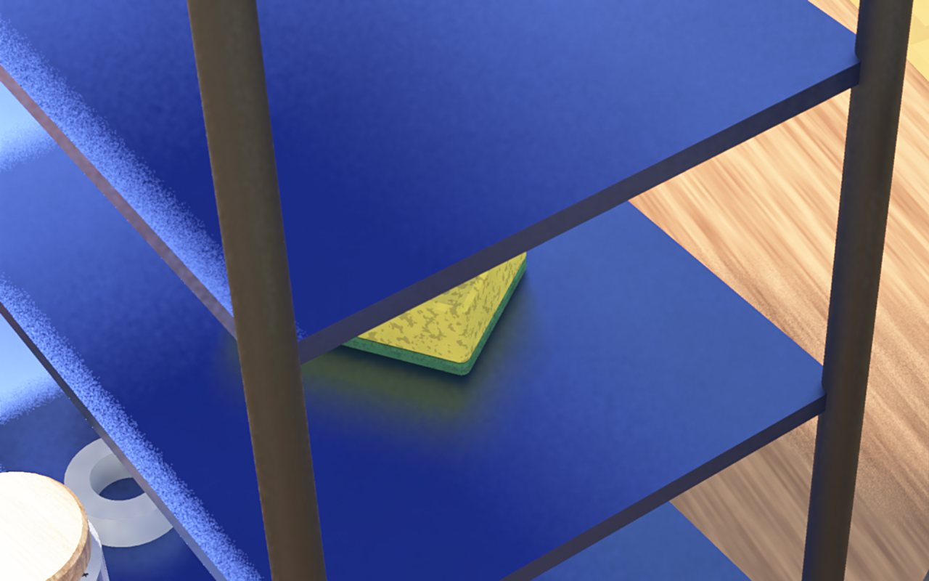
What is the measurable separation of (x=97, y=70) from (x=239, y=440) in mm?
169

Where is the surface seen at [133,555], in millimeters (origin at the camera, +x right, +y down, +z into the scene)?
(-154, 123, 1058)

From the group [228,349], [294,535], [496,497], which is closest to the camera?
[294,535]

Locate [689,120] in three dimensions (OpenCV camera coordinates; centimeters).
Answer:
(7.5, -5.7, 76.0)

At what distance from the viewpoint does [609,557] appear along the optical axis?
41.20 inches

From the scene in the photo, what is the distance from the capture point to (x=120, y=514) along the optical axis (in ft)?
3.45

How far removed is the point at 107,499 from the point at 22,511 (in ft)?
0.56

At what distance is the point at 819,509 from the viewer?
936 millimetres

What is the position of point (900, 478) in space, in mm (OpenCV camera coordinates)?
(209, 90, 1089)

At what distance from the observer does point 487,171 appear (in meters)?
0.74

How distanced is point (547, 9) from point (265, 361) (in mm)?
201

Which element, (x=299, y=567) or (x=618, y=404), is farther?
(x=618, y=404)

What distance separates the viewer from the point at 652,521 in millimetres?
1061

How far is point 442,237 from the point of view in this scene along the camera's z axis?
0.72 m

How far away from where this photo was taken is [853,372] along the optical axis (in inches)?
34.59

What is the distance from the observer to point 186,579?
1.05 meters

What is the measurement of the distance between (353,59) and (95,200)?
239 millimetres

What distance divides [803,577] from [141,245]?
1.038ft

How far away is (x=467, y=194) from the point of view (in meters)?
0.74

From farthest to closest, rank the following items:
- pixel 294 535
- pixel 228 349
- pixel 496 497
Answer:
pixel 228 349
pixel 496 497
pixel 294 535

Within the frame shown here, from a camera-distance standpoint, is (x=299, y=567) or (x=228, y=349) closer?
(x=299, y=567)

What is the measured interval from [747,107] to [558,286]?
0.643ft
